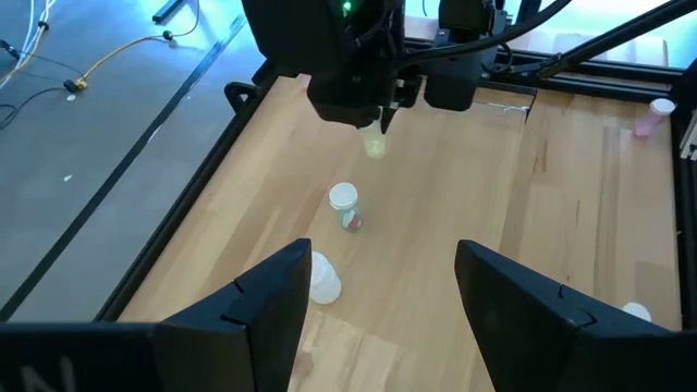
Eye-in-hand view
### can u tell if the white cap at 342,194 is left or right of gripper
left

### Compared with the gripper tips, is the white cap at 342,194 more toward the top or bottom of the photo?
top

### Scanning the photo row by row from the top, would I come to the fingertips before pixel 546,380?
yes

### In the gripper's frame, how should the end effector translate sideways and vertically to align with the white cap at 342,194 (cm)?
2.0 cm to the left, then 5.4 cm down

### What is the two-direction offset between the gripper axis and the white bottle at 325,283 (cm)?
3.4 cm to the left, then 11.8 cm down

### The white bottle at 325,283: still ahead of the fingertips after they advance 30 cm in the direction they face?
no

